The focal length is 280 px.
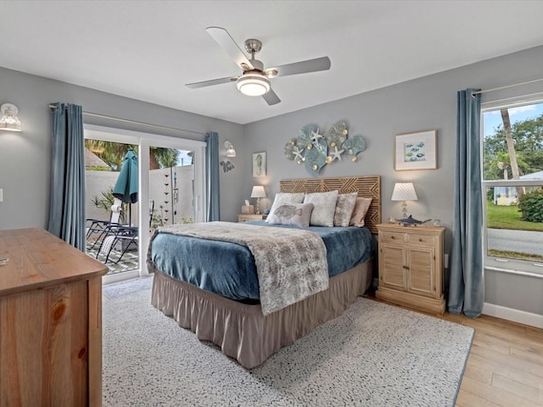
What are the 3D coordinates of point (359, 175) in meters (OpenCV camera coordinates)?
(1.23, -0.39, 3.90)

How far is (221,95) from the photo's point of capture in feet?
12.6

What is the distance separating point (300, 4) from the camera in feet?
6.64

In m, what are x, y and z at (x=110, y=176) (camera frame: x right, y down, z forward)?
(-2.58, -0.43, 4.48)

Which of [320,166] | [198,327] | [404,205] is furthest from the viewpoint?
[320,166]

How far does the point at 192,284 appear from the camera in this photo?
2475mm

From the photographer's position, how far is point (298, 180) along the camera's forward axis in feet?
15.0

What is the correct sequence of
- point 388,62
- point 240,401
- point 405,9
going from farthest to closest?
point 388,62 > point 405,9 > point 240,401

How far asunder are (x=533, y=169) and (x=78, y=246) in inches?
196

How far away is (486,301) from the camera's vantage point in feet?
9.57

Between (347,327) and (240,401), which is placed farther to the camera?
(347,327)

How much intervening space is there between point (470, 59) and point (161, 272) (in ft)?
12.8

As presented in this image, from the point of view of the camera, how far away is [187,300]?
2606mm

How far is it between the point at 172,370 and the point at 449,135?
354 cm

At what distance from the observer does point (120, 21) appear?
7.26 ft

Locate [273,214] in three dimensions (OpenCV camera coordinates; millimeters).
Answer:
(29, 154, 3764)

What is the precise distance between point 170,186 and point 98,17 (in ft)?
9.03

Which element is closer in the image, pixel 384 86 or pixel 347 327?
pixel 347 327

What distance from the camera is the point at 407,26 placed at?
2.29 metres

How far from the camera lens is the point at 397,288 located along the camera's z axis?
3.20 m

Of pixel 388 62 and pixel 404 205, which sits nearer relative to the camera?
pixel 388 62

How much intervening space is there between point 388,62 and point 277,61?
3.85 feet

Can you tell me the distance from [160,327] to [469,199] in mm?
3335
